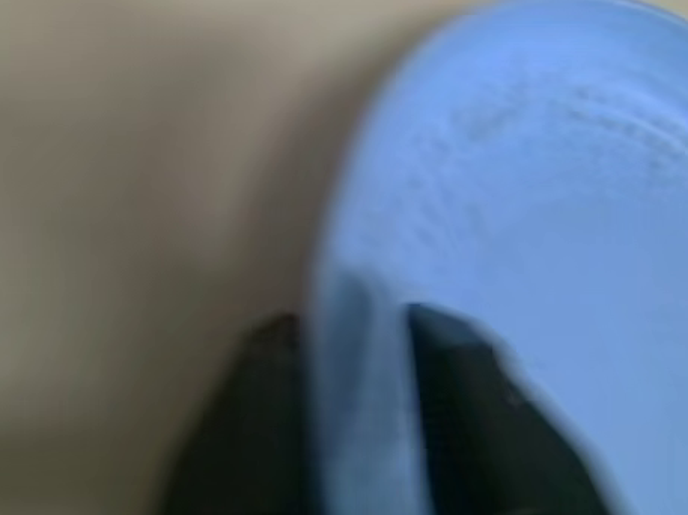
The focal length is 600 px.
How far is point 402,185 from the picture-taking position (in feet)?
0.40

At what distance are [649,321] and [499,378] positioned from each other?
9.3cm

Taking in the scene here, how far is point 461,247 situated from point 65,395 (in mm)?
81

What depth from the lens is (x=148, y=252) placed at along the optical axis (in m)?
0.10

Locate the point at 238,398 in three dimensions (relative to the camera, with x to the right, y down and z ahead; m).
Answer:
(-0.013, 0.017, 0.072)

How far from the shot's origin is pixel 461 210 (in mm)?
130

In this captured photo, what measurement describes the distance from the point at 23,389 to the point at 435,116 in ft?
0.32

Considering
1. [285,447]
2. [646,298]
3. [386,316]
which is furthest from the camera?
[646,298]

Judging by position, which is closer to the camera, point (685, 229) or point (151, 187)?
point (151, 187)

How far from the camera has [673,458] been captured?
13.9 cm

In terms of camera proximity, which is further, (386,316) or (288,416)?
(386,316)

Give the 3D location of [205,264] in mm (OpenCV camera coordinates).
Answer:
(-25, 1, 107)

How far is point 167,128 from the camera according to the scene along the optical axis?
0.11 meters

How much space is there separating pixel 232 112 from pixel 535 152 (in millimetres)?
73

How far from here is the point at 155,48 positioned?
11.8 cm

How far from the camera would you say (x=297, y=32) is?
0.14 meters

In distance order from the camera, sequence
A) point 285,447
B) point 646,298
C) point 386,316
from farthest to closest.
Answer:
point 646,298 > point 386,316 > point 285,447

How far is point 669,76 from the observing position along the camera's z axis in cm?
17.2

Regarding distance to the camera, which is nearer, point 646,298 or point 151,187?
point 151,187

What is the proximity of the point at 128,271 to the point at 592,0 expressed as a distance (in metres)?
0.13

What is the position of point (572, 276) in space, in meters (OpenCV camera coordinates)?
(0.053, 0.004, 0.142)

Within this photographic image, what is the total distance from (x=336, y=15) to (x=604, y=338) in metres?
0.10

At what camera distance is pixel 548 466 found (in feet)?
0.23
